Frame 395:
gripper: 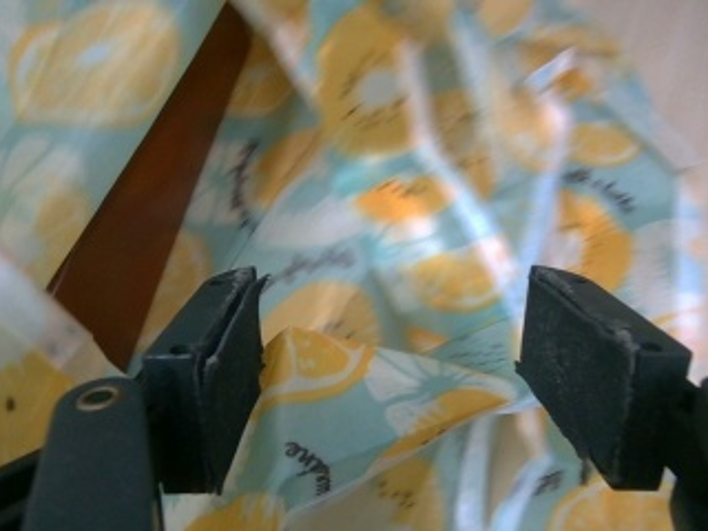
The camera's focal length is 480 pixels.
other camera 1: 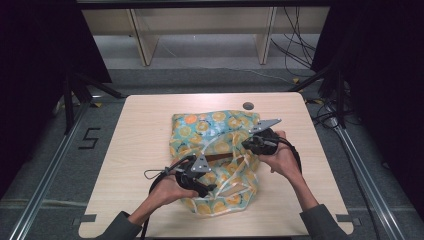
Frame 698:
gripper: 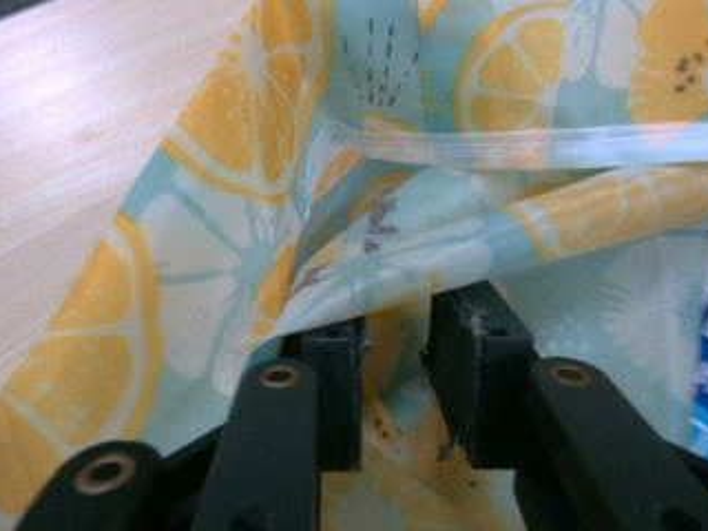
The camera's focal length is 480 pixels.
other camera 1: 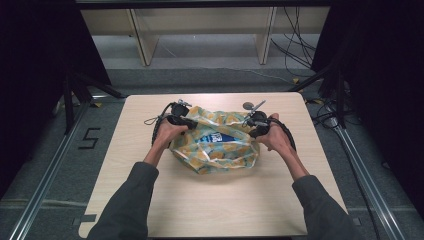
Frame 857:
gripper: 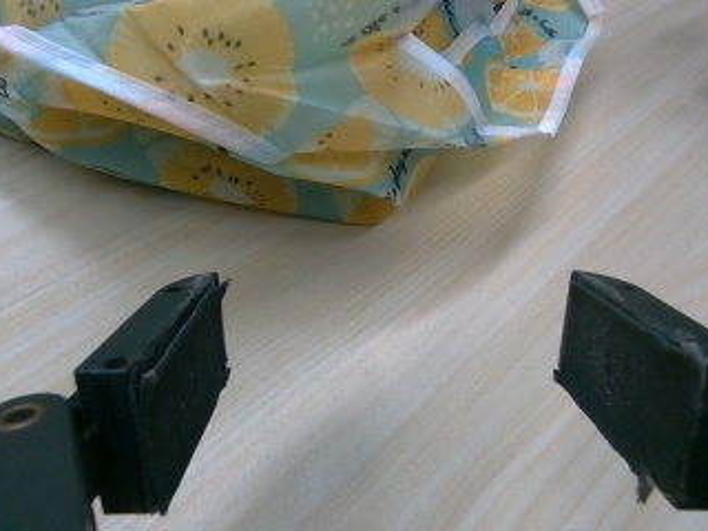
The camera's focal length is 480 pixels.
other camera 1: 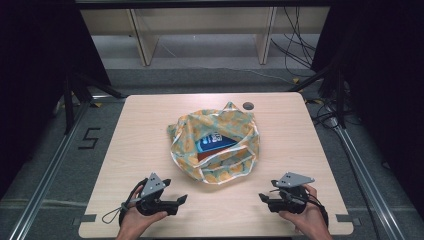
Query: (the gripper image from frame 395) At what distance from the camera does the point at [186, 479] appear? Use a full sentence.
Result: The depth of the point at [186, 479] is 2.7 inches.
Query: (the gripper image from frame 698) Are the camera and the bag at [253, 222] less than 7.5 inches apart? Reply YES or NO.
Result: YES.
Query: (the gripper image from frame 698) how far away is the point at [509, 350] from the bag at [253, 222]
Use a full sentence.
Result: Going straight from the bag at [253, 222] to the point at [509, 350] covers 3.2 inches.
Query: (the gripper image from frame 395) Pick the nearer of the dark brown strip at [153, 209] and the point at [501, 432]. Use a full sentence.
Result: Of the dark brown strip at [153, 209] and the point at [501, 432], nearest the camera position is the point at [501, 432].
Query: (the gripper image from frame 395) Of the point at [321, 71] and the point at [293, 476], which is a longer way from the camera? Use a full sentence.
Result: Comparing how far the point at [321, 71] and the point at [293, 476] are from the camera, the farther is the point at [321, 71].
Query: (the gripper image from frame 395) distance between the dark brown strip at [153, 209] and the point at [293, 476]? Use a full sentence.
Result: The distance from the dark brown strip at [153, 209] to the point at [293, 476] is 4.8 inches.
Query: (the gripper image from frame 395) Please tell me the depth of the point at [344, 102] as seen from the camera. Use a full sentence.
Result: In camera coordinates, the point at [344, 102] has a depth of 6.4 inches.
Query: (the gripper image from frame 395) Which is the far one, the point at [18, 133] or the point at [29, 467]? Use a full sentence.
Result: Comparing how far the point at [18, 133] and the point at [29, 467] are from the camera, the farther is the point at [18, 133].
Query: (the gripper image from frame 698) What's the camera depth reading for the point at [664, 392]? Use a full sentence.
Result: The camera depth at the point at [664, 392] is 3.8 inches.
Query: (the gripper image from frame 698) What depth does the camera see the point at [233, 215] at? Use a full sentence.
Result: The point at [233, 215] is at a depth of 5.1 inches.
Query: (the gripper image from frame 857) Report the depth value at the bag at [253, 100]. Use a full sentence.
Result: Looking through the camera, the bag at [253, 100] is about 4.8 inches away.
